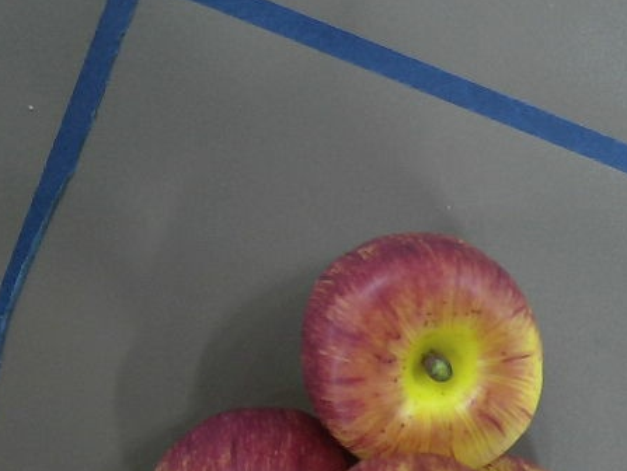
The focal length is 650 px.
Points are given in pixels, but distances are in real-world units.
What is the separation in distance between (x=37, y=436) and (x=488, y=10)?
21.4 centimetres

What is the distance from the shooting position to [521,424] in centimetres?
17.1

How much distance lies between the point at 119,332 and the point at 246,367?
0.145 ft

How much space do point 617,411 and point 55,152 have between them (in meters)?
0.22

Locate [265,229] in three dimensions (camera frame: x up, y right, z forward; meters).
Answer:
(0.002, -0.016, 0.227)

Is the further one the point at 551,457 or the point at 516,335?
the point at 551,457

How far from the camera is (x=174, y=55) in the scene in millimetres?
224

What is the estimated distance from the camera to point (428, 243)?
176mm

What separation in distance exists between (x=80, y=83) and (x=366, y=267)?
121 mm

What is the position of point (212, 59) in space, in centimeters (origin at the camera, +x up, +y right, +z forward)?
(5.9, -3.4, 22.4)

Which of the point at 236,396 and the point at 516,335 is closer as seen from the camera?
the point at 516,335

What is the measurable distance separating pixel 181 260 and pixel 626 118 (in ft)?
0.54

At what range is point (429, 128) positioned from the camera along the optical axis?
0.23 metres

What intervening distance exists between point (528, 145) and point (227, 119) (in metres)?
0.10

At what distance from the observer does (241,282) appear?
8.94 inches

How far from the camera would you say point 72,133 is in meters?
0.22

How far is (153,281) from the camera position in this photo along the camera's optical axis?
22.7 cm

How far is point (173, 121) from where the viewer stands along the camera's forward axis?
225mm

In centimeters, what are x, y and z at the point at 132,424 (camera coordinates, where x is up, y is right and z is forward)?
(-6.5, -6.2, 22.8)

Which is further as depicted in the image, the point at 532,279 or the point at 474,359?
the point at 532,279

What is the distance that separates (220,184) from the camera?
0.741 feet
